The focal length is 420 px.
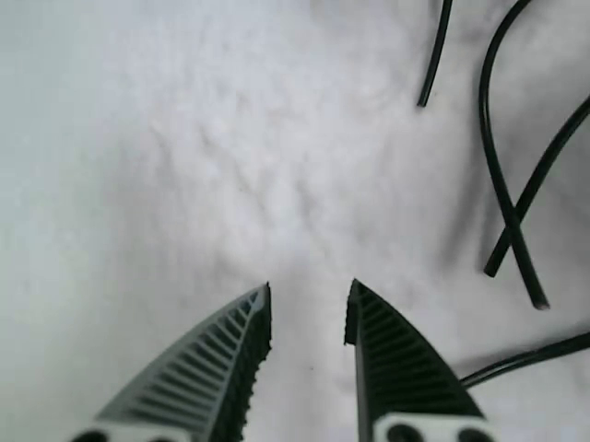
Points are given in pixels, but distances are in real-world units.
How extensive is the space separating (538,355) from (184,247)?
0.403 ft

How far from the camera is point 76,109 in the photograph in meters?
0.174

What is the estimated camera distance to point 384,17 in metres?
0.146

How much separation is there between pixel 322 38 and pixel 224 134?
0.162 ft

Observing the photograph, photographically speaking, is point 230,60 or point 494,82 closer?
point 494,82

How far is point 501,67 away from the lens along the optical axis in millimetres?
136

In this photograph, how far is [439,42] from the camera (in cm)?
13.8

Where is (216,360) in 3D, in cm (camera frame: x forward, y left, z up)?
(9.6, 1.6, -3.3)

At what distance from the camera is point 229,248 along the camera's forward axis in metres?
0.154

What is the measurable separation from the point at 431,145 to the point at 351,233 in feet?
0.130

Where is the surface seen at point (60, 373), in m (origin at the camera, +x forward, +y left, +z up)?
(0.168, 0.090, -0.063)

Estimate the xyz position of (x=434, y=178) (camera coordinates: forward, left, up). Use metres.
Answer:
(0.139, -0.049, 0.013)

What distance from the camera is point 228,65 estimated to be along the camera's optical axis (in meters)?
0.159

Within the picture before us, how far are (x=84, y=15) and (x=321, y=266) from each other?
14.3cm

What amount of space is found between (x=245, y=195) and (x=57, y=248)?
0.272 ft

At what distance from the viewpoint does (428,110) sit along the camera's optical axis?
0.462 feet

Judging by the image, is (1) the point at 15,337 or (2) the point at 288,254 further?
(1) the point at 15,337

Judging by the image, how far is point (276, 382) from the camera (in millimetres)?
147

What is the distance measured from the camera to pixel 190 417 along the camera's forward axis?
81mm

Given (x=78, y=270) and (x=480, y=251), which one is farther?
(x=78, y=270)

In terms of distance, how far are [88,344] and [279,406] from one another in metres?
0.080
